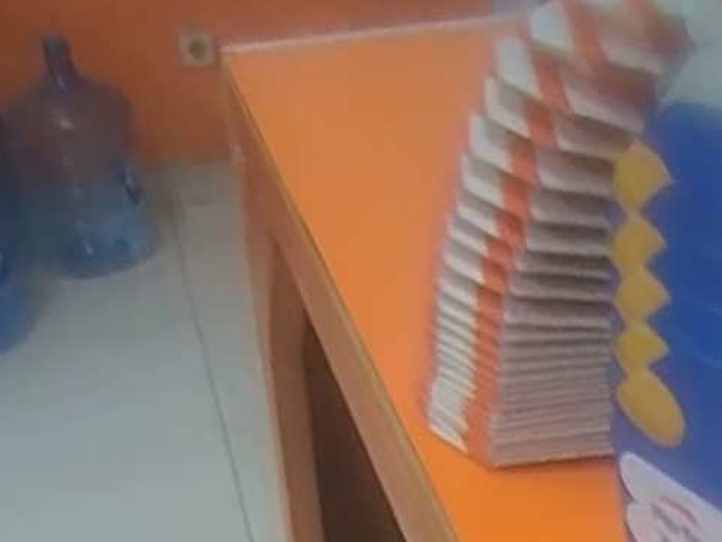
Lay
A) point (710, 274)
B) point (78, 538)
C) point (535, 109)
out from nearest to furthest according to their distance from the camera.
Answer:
point (710, 274)
point (535, 109)
point (78, 538)

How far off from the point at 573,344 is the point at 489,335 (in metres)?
0.035

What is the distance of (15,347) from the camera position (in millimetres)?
2188

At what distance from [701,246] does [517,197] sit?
0.135 metres

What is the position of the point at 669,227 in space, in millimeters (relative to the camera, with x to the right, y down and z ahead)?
(86, -12, 325)

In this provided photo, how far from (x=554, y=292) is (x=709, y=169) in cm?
14.0

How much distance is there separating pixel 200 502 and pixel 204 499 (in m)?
0.011

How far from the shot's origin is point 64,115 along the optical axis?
6.791 feet

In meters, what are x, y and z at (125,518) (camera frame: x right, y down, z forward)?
(-0.363, 0.385, 1.834)

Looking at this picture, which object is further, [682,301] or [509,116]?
[509,116]

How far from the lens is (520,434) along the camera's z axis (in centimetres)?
46.9

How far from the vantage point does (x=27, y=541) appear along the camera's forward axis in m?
1.817

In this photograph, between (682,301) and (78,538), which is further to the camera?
(78,538)

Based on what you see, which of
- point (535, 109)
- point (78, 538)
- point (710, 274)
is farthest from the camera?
point (78, 538)

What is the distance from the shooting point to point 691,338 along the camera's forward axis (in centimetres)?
33.5

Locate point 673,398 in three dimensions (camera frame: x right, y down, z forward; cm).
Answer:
(9.6, 3.9, 35.5)

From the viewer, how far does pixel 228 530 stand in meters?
1.745

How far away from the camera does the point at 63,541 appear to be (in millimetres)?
1811

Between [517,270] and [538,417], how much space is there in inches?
2.53

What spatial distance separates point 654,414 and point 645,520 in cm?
4.9

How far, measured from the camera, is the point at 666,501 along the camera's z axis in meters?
0.379

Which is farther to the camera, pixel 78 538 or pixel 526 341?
pixel 78 538

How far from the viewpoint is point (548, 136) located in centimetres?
44.0
